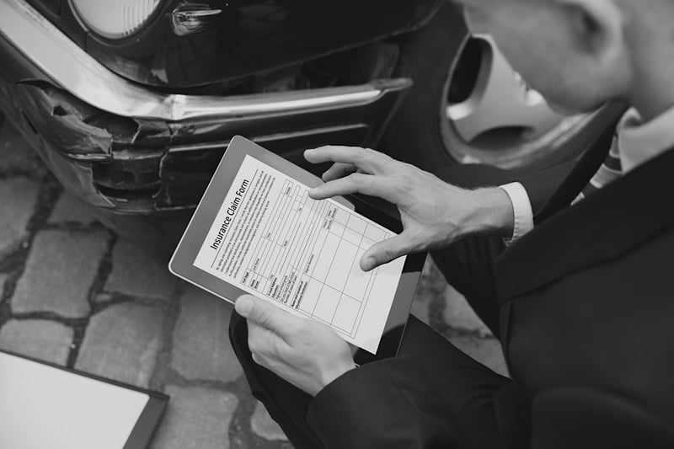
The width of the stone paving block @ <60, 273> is 148 mm.
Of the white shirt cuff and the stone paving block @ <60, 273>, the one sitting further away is the stone paving block.
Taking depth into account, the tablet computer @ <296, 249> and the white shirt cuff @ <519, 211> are 255 mm apart.
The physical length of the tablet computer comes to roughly 236 mm.
